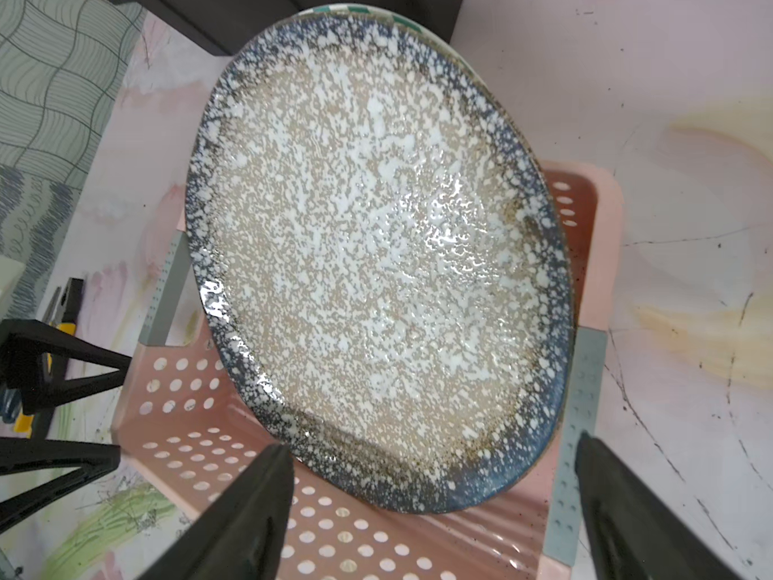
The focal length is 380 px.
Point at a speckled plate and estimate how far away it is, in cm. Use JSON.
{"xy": [383, 264], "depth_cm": 21.5}
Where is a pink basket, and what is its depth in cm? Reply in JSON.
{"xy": [190, 436], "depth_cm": 27.6}
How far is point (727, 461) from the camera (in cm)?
18.7
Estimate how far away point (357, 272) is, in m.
0.225
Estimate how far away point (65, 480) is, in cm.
22.6
